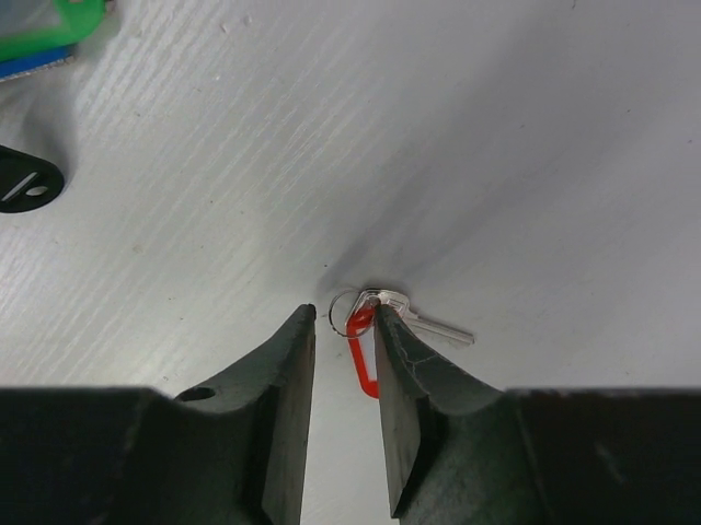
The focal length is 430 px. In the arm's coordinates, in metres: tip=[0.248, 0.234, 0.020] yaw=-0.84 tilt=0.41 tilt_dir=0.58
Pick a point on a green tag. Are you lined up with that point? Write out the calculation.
Green tag: pixel (73, 19)
Going straight down, the gripper lands at: (343, 295)
Offset right in the image ≈ -0.066 m
Offset up in the image ≈ 0.089 m
Image right, in the arm's axes = (cos(yaw), sin(yaw)) = (cos(-0.84), sin(-0.84)) = (0.667, -0.745)
Image up, in the arm's axes = (-sin(yaw), cos(yaw)) = (0.745, 0.667)
Move = offset right × image right + offset up × image up = -0.066 × (0.667, -0.745) + 0.089 × (0.745, 0.667) = (0.022, 0.109) m
Goal = tip + move = (0.248, 0.234) + (0.022, 0.109) = (0.270, 0.343) m
Length of the move = √(0.022² + 0.109²) = 0.111 m
Lined up (within 0.02 m)? 0.111 ≥ 0.02, so no
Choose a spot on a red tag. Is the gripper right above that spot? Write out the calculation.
Red tag: pixel (358, 323)
Going straight down, the gripper lands at: (343, 295)
Offset right in the image ≈ 0.006 m
Offset up in the image ≈ -0.012 m
Image right, in the arm's axes = (cos(yaw), sin(yaw)) = (cos(-0.84), sin(-0.84)) = (0.667, -0.745)
Image up, in the arm's axes = (-sin(yaw), cos(yaw)) = (0.745, 0.667)
Move = offset right × image right + offset up × image up = 0.006 × (0.667, -0.745) + (-0.012) × (0.745, 0.667) = (-0.005, -0.012) m
Goal = tip + move = (0.248, 0.234) + (-0.005, -0.012) = (0.243, 0.222) m
Length of the move = √((-0.005)² + (-0.012)²) = 0.013 m
Lined up (within 0.02 m)? 0.013 < 0.02, so yes
